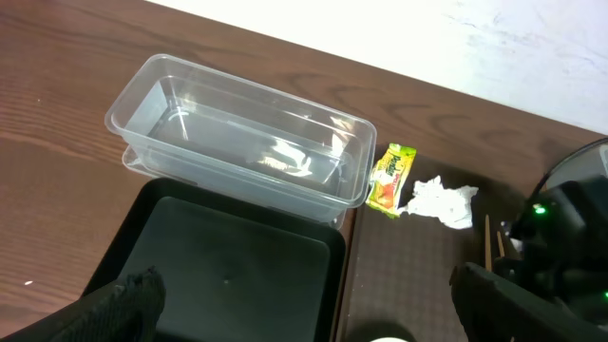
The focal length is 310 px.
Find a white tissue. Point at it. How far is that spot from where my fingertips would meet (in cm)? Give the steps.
Where the fingertips would meet: pixel (302, 280), depth ≈ 9.5 cm
White tissue: pixel (438, 202), depth ≈ 48.0 cm
Ahead = object depth − fingertip depth = 48.0 − 9.5 = 38.5 cm
Right of the fingertips ≈ 20.7 cm
Down from the fingertips ≈ 1.5 cm
Distance = √(ahead² + right² + down²) = √(38.5² + 20.7² + 1.5²) = 43.7 cm
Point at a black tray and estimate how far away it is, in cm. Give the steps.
Position in the image: (248, 261)
Opposite edges: (111, 243), (334, 311)
Size in the image = √((334 − 111)² + (311 − 243)²) = 233 px
True size ≈ 27.5 cm
Depth = focal length × true size / size in the image = 310 × 27.5 / 233 = 36.6 cm
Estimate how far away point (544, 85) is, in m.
0.597
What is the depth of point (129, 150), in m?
0.444
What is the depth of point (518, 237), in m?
0.382
